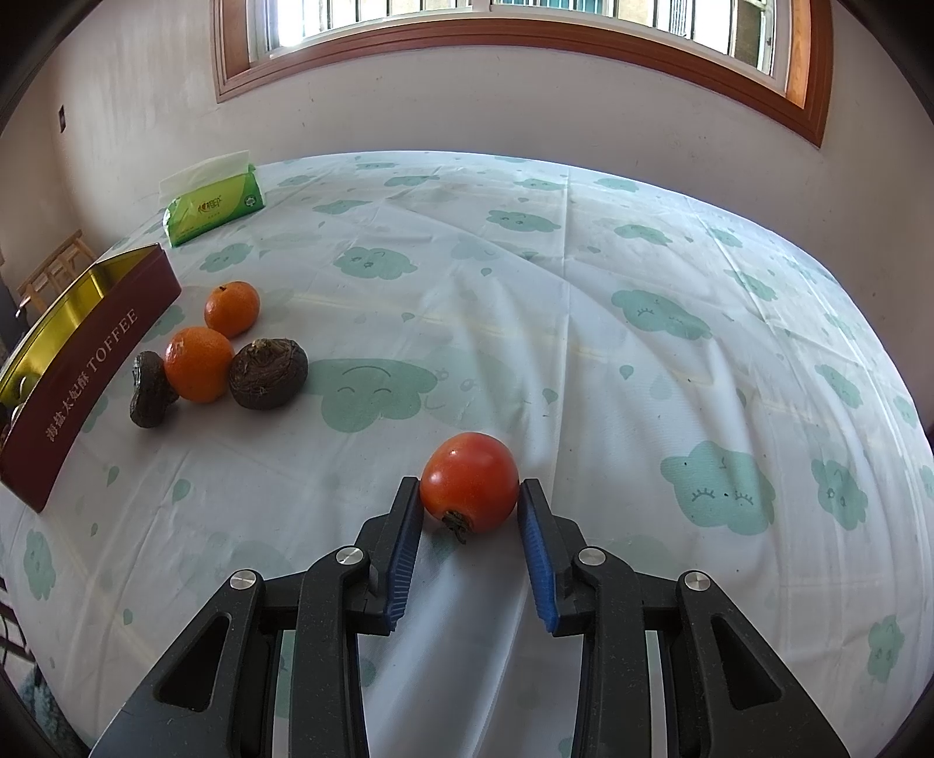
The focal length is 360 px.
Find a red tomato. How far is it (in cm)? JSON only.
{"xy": [470, 480], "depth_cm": 10.4}
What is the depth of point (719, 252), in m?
0.288
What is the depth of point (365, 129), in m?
0.645
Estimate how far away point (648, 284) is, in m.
0.227
